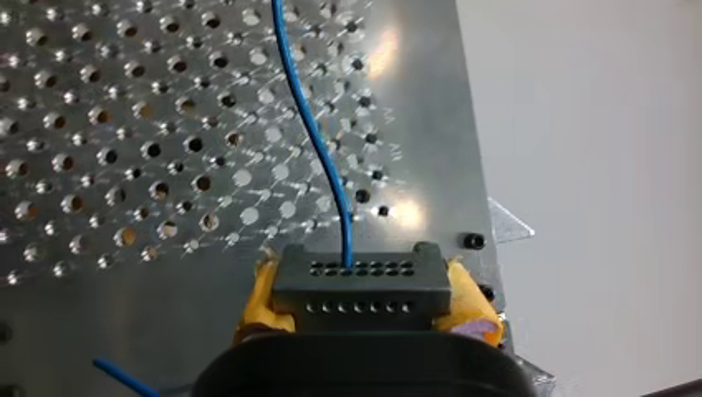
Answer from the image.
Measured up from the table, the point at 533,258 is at 0 millimetres.
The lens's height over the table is 301 millimetres.
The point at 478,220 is 39 millimetres above the table.
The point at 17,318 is 43 millimetres above the table.
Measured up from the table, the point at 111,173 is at 41 millimetres.
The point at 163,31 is 39 millimetres above the table.
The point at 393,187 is 39 millimetres above the table.
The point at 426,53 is 38 millimetres above the table.
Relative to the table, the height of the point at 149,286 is 42 millimetres.
